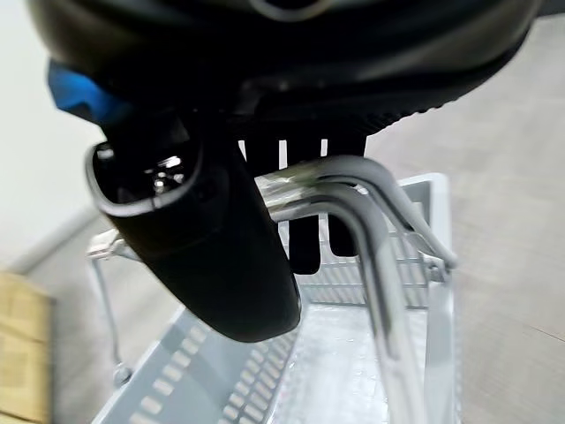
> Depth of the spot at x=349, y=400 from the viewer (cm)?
34.5 cm.
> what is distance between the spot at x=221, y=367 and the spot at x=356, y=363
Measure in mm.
186 mm.
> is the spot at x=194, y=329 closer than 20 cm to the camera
No.
